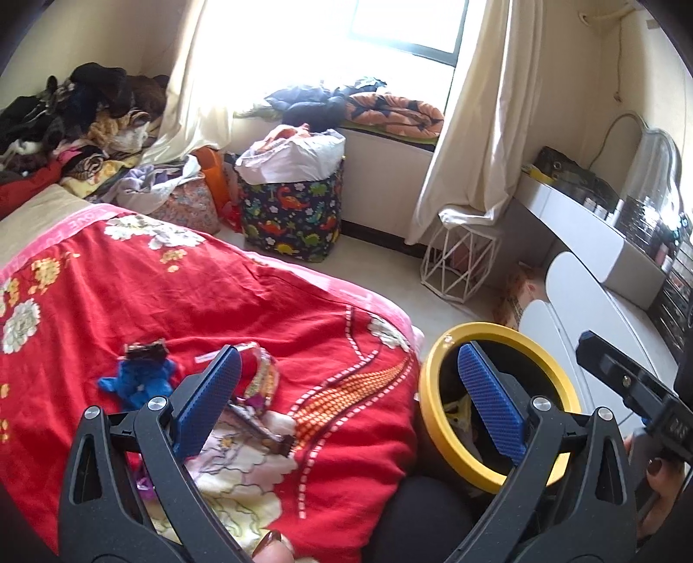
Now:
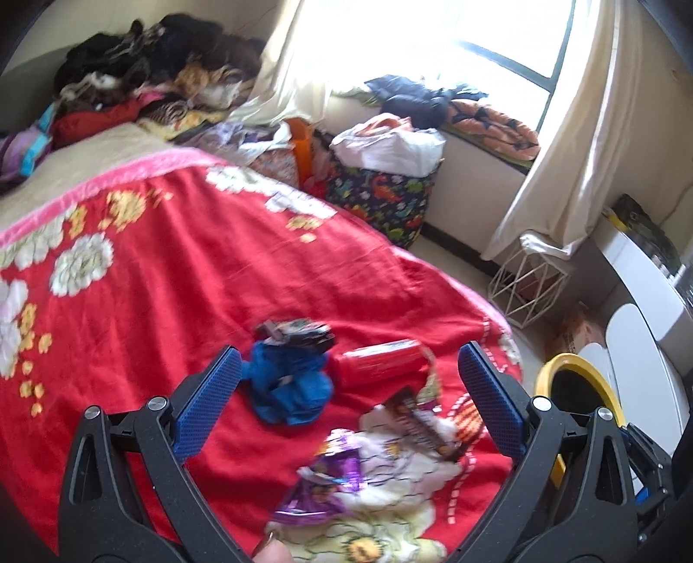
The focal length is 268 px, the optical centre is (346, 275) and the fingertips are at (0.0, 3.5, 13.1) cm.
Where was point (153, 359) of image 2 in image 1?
[62, 384]
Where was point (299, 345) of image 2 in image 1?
[139, 358]
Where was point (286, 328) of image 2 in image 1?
[132, 347]
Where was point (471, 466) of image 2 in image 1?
[312, 460]
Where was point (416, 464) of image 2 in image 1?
[243, 455]
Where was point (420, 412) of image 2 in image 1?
[239, 407]
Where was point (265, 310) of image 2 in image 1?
[134, 336]
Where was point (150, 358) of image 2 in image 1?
[60, 384]
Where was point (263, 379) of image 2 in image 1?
[124, 389]
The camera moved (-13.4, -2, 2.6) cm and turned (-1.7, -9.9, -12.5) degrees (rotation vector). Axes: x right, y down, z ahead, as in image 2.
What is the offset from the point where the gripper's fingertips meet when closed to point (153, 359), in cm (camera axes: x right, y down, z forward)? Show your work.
In image 1: (62, 384)
Lens distortion: too large to triangulate
Depth by eye ≈ 16.2 cm
Right of the camera ≈ -15.0 cm
Down from the camera ≈ 6.5 cm
Offset = (right, down, depth) − fingertips = (-15.0, 6.5, 16.2) − (0.0, 3.5, 13.1) = (-15.0, 3.0, 3.1) cm
Would closing now pinch that exact spot? no
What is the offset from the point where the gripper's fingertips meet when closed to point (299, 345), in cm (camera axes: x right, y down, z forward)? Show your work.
In image 1: (139, 358)
Lens distortion: too large to triangulate
Depth by eye ≈ 19.0 cm
Right of the camera ≈ -3.4 cm
Down from the camera ≈ 5.1 cm
Offset = (right, down, depth) − fingertips = (-3.4, 5.1, 19.0) − (0.0, 3.5, 13.1) = (-3.4, 1.6, 5.9) cm
Would closing now pinch that exact spot? no
